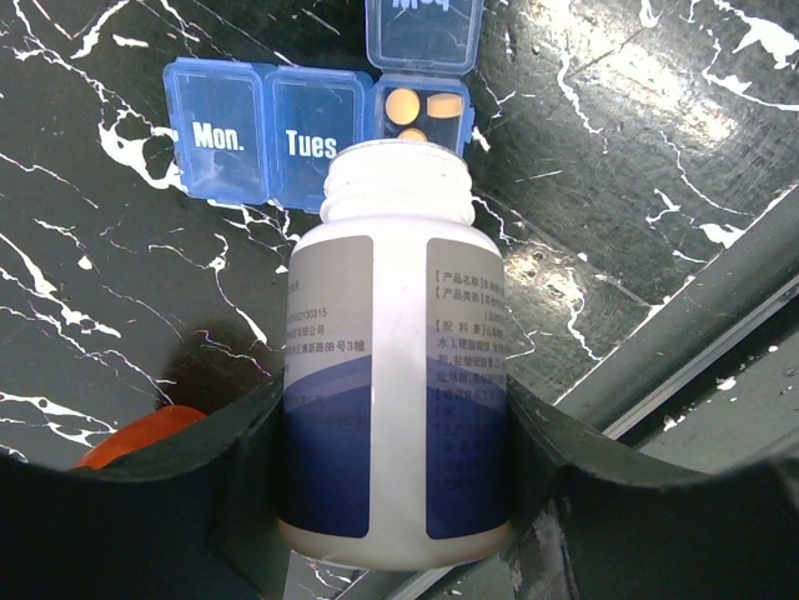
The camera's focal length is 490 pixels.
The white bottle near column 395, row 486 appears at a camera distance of 8.7 cm.
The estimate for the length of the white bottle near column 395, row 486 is 8.3 cm.
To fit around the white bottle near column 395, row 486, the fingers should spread 4.6 cm.
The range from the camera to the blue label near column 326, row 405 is 9.2 cm.
